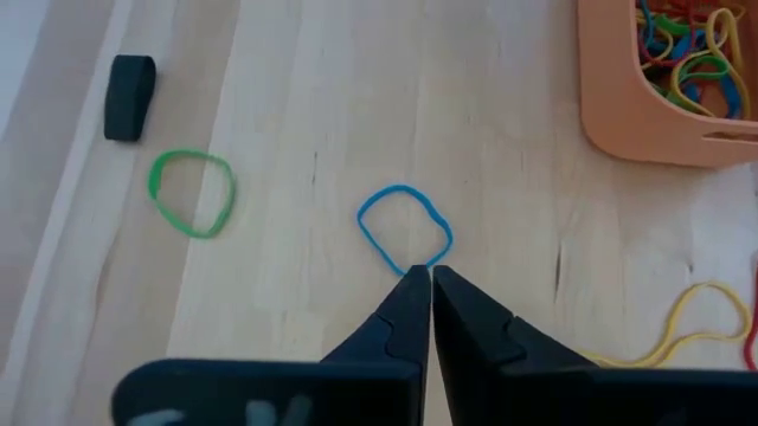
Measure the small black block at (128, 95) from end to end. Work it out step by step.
Actual size ≈ 5.8 cm
Opposite edges: (120, 140), (136, 56)
Size in pixels = √((136 − 120)² + (140 − 56)²) = 86 px
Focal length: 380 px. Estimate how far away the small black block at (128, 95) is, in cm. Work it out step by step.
Distance from the camera = focal length × actual size ÷ size in pixels = 380 × 5.8 ÷ 86 = 25.6 cm
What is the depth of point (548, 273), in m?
0.242
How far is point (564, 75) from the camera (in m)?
0.278
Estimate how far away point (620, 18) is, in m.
0.210
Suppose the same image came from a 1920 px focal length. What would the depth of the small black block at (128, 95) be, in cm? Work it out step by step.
Distance from the camera = focal length × actual size ÷ size in pixels = 1920 × 5.8 ÷ 86 = 129.5 cm
